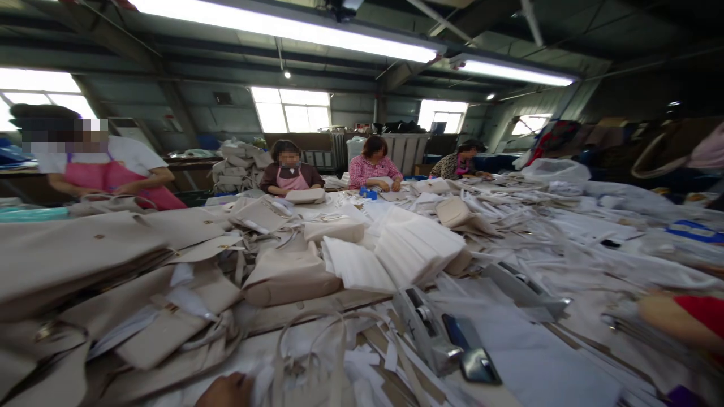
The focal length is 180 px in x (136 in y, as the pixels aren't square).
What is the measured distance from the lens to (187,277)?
18.22 inches

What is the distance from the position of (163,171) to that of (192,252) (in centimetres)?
123.5

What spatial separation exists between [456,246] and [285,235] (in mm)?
777

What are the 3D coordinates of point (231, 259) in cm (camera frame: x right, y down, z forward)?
(-47.5, 27.4, 65.5)

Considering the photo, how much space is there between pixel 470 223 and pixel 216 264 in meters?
1.02

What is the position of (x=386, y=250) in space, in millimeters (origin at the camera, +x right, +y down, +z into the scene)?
(105, 234, 661)

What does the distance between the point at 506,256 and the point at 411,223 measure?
18.32 inches

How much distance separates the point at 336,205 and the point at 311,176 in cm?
53.3

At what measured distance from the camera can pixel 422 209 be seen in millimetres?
1059

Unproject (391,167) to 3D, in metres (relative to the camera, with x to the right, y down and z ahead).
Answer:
(0.326, -0.485, 1.743)

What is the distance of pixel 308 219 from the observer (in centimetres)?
107.7

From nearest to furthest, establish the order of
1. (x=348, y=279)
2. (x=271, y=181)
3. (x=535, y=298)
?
(x=348, y=279)
(x=535, y=298)
(x=271, y=181)

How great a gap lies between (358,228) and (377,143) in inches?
40.77

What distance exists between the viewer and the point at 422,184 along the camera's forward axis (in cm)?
136.7

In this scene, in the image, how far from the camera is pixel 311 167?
61.69 inches

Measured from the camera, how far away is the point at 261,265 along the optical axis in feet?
1.70

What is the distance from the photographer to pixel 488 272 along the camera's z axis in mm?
667

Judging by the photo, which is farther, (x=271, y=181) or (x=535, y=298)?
(x=271, y=181)

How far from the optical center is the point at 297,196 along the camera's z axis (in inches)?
48.93

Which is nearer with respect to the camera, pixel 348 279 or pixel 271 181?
pixel 348 279

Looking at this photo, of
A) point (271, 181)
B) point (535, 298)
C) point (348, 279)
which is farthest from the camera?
point (271, 181)

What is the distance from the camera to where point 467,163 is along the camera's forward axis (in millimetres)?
2109
